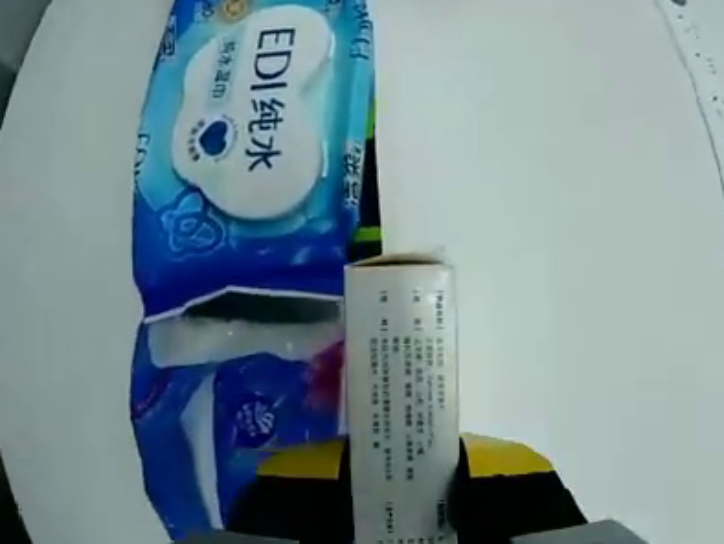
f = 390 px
From this vantage point, how far off is the narrow white printed carton at (403,451)? In centimeters, please. Answer in a sentence.

In this image, the depth of the narrow white printed carton at (403,451) is roughly 8.8cm.

Estimate the camera's range to point (441,366). In centimeters, please. Answer in a sentence.

The camera is separated from point (441,366) by 9.2cm.

which is nearer, point (570,418) or point (383,412)
Answer in a sentence.

Measured from the camera, the closer of point (570,418) and point (383,412) is point (383,412).

Say the depth of point (157,328). In centimeters, please. Answer in a sentence.

Looking through the camera, point (157,328) is about 15.2cm away.

What is the distance between the camera and point (296,232)? In centimeters, please. Answer in a sentence.

Point (296,232) has a depth from the camera of 15.1cm.

I want to know how far point (454,313) is from the camera. In centimeters, please. Answer in a sentence.

The camera's distance to point (454,313) comes out to 9.4cm.

